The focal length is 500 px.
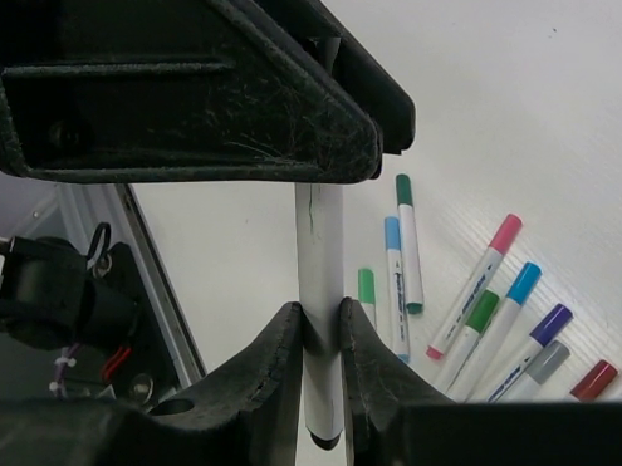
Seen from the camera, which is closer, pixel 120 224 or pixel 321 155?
pixel 321 155

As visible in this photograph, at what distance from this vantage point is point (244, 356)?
0.328 feet

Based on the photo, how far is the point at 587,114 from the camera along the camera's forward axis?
366 millimetres

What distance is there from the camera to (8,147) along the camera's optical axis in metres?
0.11

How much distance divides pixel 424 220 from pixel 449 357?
0.376 ft

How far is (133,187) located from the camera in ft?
2.04

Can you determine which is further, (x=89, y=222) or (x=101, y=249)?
(x=89, y=222)

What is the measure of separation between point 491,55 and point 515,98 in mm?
53

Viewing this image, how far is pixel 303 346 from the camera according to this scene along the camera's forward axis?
13.7 centimetres

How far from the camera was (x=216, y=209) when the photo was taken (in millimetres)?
533

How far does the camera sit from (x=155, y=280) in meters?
0.53

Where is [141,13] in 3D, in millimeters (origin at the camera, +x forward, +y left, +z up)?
(105, 35, 45)

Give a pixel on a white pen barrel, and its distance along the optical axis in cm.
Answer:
[319,244], 13.0 cm

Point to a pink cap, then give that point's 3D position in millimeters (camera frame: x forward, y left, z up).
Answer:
(508,231), at (358, -146, 1)

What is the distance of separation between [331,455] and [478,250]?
190 millimetres

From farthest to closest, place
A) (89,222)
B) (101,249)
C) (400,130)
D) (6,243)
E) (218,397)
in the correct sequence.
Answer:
(89,222) > (101,249) > (6,243) > (400,130) > (218,397)

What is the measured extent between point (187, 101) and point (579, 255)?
311 mm

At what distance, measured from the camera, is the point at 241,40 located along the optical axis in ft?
0.33

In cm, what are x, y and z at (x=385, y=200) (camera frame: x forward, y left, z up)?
(42.9, -6.4, 2.8)
